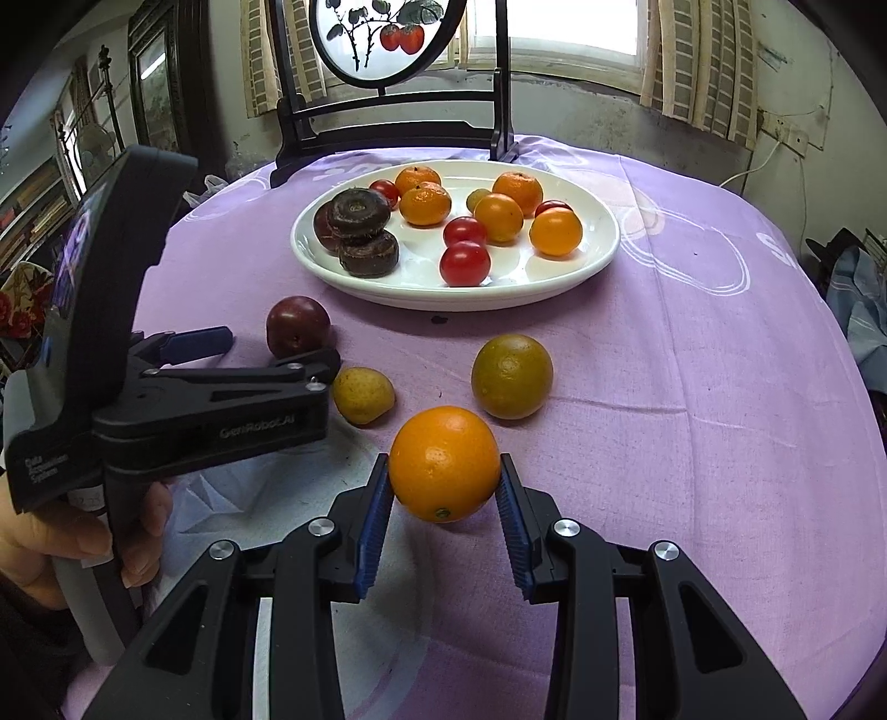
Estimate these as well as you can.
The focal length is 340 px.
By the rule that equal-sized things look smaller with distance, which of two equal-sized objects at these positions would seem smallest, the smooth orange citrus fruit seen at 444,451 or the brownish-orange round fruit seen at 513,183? The brownish-orange round fruit
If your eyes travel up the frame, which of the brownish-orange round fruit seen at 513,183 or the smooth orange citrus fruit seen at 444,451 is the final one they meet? The brownish-orange round fruit
